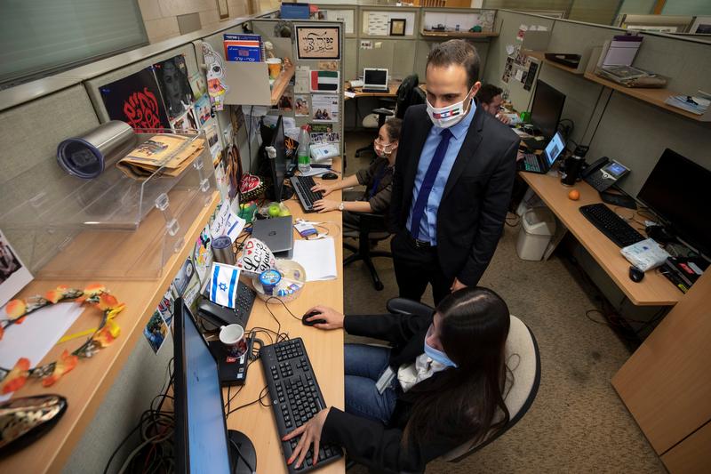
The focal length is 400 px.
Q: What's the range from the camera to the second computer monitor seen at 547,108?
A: 105.0 inches
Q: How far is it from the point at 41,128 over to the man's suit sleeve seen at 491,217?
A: 50.0 inches
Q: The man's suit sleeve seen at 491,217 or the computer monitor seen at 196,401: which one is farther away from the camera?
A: The man's suit sleeve
